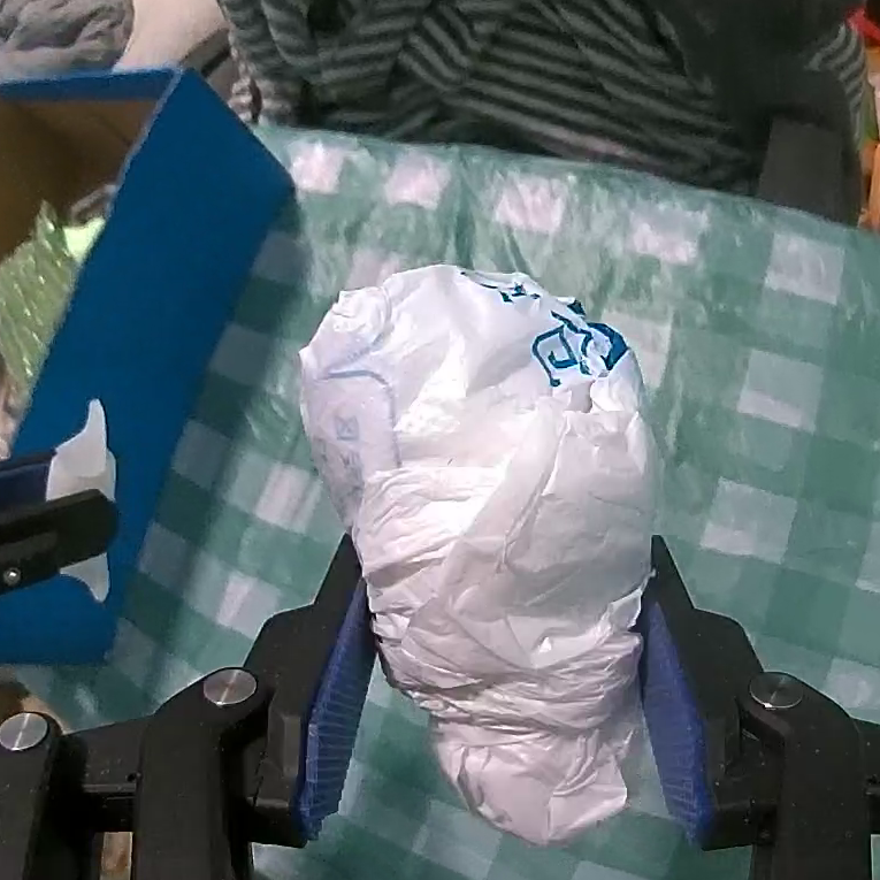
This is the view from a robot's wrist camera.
- If only the left half of the picture were blacked out, would the cardboard box at <200, 196> be mostly blacked out too?
- Yes
- Pushing it toward the image centre, which direction does the cardboard box at <200, 196> go: left or right?
- Right
